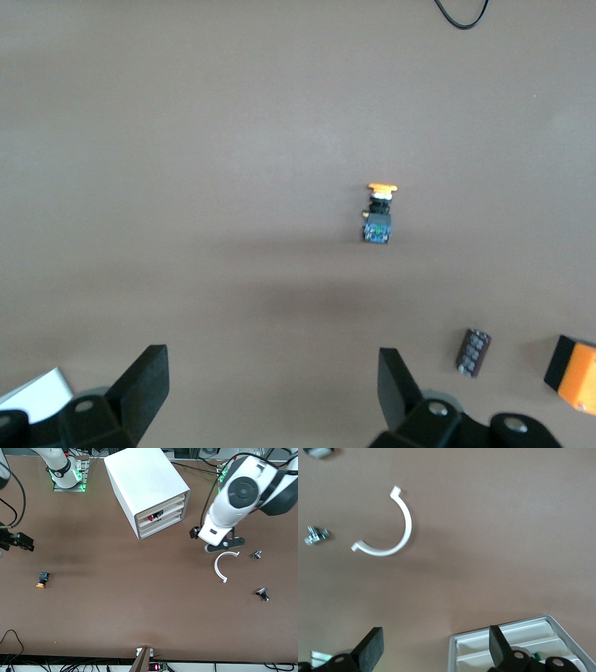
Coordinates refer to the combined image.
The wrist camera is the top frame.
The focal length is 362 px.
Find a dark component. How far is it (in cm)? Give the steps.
Position in the image: (474, 351)
Endpoints: (464, 374), (480, 332)
Size in pixels = sqrt((480 - 464)**2 + (374 - 332)**2) = 45 px
Actual size ~ 6.6 cm
Distance from the camera = focal length * actual size / size in pixels = 362 * 6.6 / 45 = 53.1 cm
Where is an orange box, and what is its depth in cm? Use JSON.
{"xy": [576, 374], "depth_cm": 47.6}
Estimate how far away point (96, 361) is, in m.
0.555
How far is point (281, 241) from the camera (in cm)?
52.2
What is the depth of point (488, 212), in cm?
50.5
